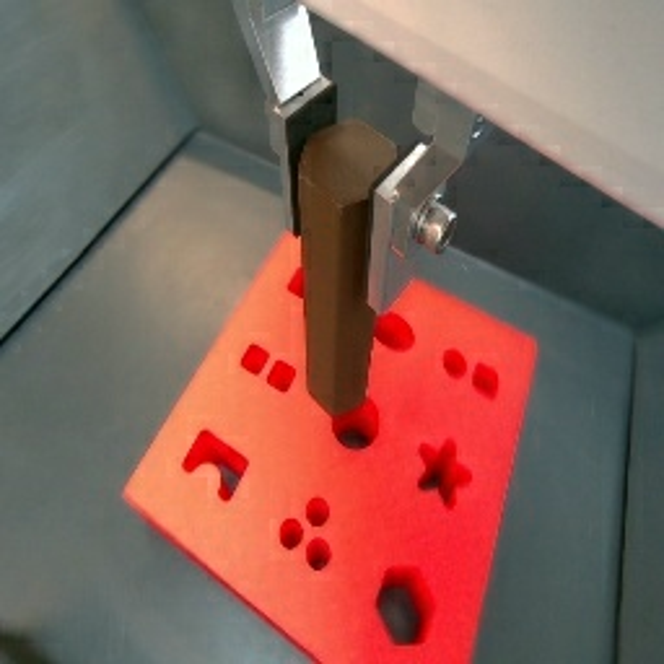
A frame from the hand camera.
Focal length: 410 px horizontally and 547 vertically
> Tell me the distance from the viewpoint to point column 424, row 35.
Estimated at 75 mm.
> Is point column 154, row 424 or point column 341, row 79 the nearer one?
Closer: point column 154, row 424
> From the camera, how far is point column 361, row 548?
259 mm from the camera.
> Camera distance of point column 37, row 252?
Estimated at 408 mm.
